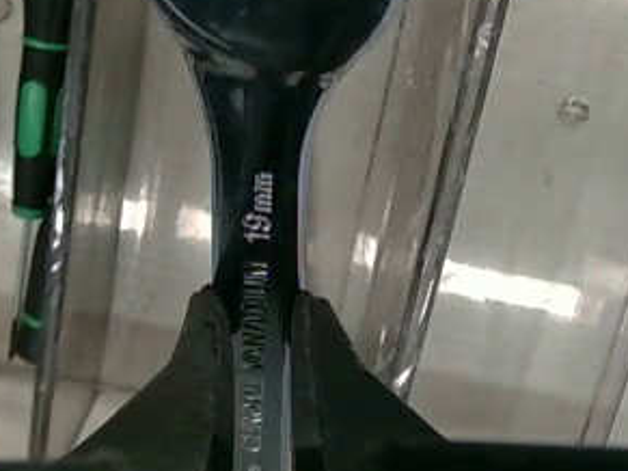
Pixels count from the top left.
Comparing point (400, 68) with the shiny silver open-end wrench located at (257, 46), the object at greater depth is point (400, 68).
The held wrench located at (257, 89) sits 12cm from the camera.
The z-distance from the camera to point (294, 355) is 11cm.
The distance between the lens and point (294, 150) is 12cm.
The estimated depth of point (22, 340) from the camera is 23cm.
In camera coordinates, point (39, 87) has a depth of 21cm.
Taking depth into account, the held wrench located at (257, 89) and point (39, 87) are 11cm apart.
